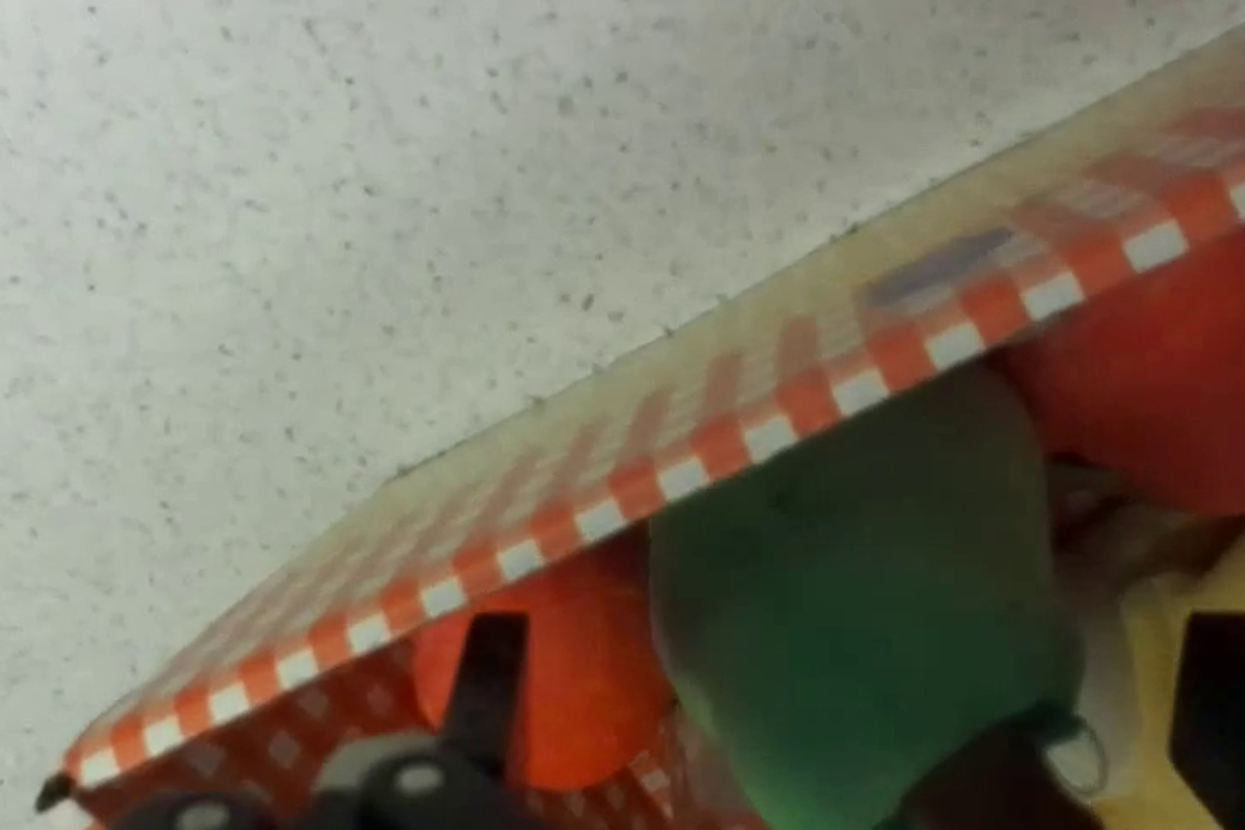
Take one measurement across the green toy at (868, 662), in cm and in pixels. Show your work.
Actual span ≈ 5.2 cm
Edges: (681, 700), (1070, 622)
Apparent span = √((1070 - 681)² + (700 - 622)²) = 397 px
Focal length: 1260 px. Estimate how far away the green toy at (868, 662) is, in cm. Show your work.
Depth = focal length × actual span / apparent span = 1260 × 5.2 / 397 = 16.5 cm
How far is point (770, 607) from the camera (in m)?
0.159
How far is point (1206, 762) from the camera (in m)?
0.153
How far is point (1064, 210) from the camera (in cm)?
14.3
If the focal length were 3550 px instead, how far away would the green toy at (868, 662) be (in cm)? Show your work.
Depth = focal length × actual span / apparent span = 3550 × 5.2 / 397 = 46.5 cm
